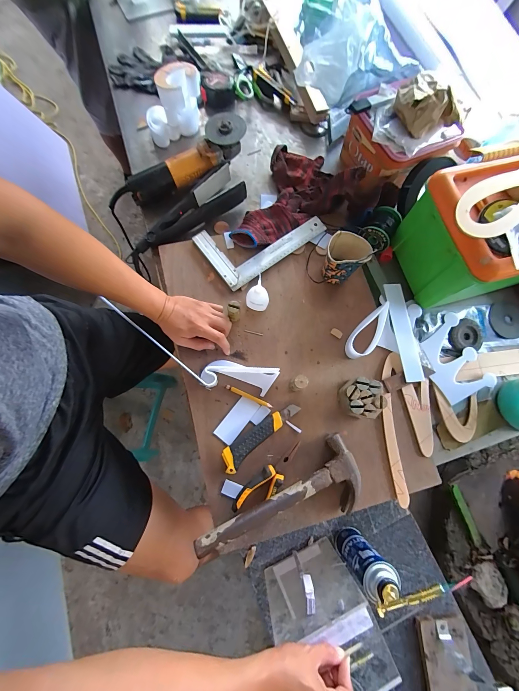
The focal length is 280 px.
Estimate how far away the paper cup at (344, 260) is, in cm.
55.6
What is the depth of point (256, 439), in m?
0.493
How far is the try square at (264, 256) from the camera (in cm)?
60.1
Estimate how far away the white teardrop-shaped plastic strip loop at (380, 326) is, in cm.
56.5
